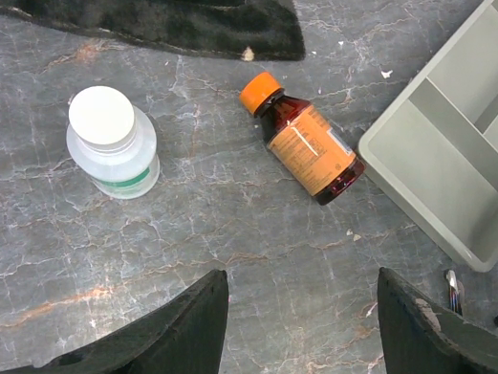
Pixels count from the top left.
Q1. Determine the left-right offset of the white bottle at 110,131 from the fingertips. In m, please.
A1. It comes to 0.090 m to the left.

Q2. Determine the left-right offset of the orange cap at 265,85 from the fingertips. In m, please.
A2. It comes to 0.025 m to the left.

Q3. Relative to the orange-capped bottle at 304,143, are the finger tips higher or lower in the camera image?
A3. The finger tips are lower in the camera image.

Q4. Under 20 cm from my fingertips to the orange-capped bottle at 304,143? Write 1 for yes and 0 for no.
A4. 1

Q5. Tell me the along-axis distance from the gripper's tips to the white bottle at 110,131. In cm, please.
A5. Close to 7.8 cm.

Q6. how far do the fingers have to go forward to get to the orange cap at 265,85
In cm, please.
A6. About 17.5 cm along the axis.

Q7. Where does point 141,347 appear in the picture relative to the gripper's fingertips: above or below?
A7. In the picture, point 141,347 is below the gripper's fingertips.

